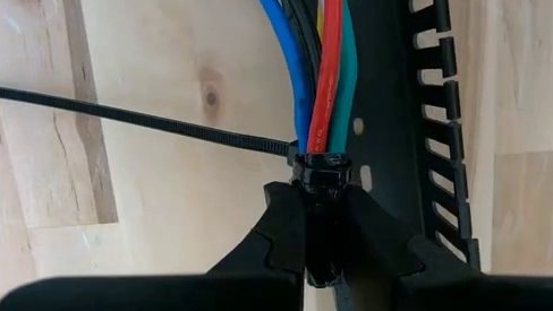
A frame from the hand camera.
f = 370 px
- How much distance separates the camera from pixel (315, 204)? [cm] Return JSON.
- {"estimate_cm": 9}
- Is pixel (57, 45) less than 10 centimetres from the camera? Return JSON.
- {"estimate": false}
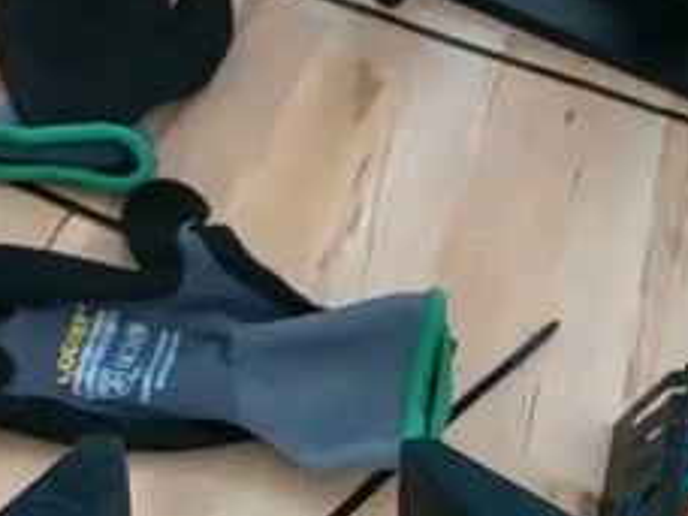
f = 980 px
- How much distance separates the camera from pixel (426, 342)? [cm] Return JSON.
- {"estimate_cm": 35}
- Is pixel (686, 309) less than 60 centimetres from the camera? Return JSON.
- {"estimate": true}
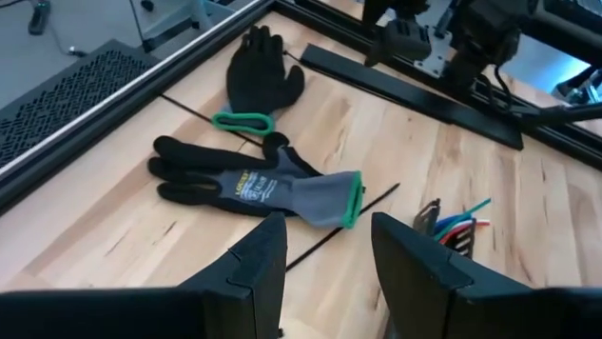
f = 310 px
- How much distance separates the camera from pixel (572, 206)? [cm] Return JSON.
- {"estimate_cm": 47}
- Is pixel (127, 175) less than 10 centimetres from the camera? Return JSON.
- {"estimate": false}
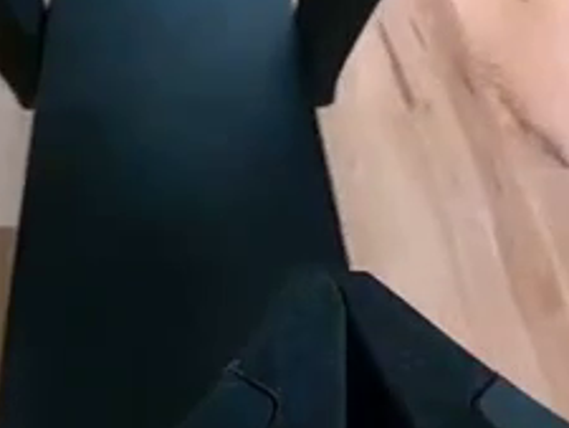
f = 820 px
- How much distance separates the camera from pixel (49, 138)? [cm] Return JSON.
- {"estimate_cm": 14}
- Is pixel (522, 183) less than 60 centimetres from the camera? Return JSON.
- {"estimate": true}
